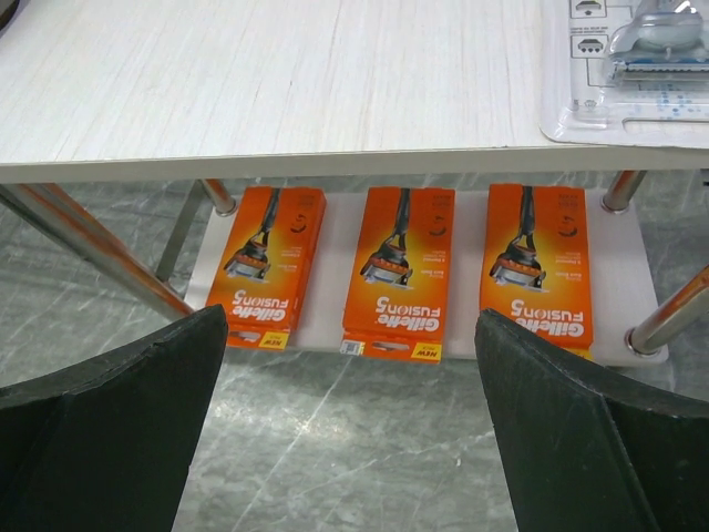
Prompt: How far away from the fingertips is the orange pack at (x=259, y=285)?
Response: 0.340m.

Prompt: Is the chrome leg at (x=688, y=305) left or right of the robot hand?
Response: Right.

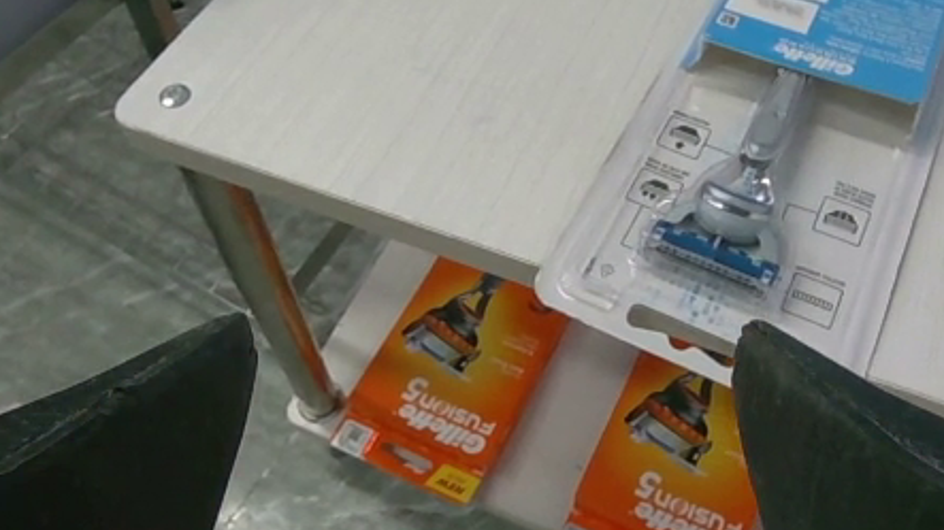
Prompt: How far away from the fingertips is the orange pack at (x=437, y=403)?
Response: 0.393m.

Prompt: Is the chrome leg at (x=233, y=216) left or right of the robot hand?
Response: Left.

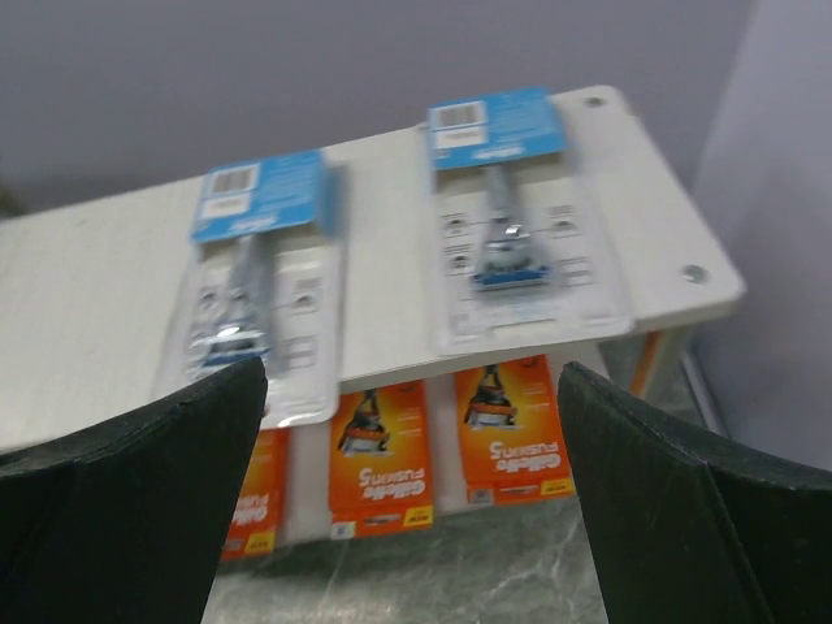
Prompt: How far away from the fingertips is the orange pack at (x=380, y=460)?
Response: 0.381m.

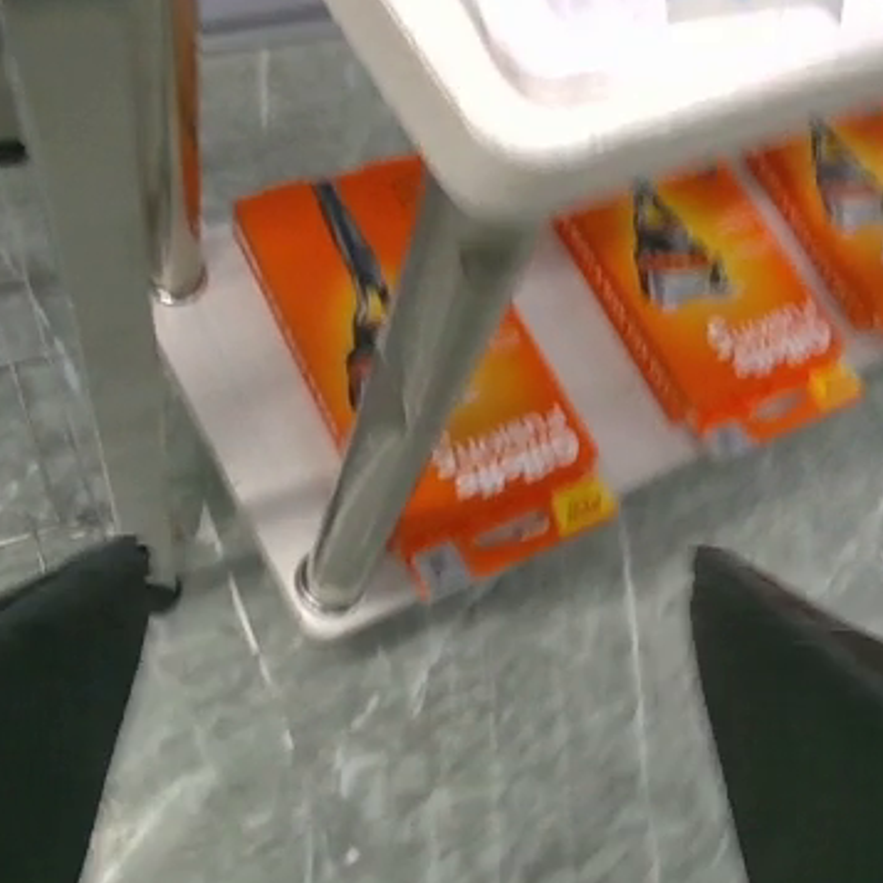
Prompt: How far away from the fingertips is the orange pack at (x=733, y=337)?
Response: 0.355m.

